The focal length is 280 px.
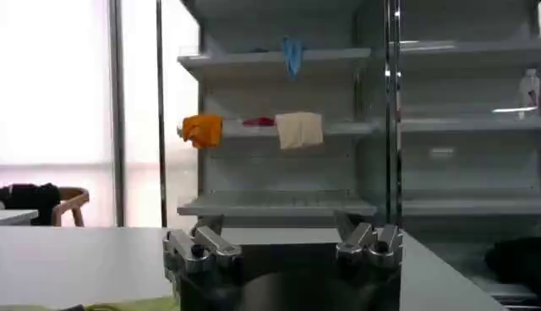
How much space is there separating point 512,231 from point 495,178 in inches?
11.01

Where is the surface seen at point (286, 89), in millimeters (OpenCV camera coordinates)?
(71, -416, 1625)

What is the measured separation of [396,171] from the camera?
1109 mm

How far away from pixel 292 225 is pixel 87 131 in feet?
5.316

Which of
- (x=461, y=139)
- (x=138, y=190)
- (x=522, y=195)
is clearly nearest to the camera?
(x=522, y=195)

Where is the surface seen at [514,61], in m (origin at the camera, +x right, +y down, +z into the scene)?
(1.151, -0.477, 1.329)

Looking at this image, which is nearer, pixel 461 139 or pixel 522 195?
pixel 522 195

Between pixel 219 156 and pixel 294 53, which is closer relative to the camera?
pixel 294 53

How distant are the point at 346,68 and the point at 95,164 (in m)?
1.830

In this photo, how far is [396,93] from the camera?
3.564 feet

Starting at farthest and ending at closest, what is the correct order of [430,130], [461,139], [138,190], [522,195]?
[138,190] → [461,139] → [522,195] → [430,130]

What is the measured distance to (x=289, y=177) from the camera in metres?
1.613

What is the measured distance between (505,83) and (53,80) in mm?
2882

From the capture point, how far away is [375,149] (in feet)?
4.078

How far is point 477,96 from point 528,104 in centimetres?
22.5

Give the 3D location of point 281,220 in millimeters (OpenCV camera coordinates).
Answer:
(40, 336, 1577)

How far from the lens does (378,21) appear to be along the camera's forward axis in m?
1.163

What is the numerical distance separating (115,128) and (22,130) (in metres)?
0.756

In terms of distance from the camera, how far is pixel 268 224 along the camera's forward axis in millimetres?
1594

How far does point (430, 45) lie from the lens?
117.6 centimetres

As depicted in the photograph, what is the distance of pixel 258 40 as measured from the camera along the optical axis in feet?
5.409

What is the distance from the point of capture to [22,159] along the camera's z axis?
2.067 meters

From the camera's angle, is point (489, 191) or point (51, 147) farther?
point (51, 147)
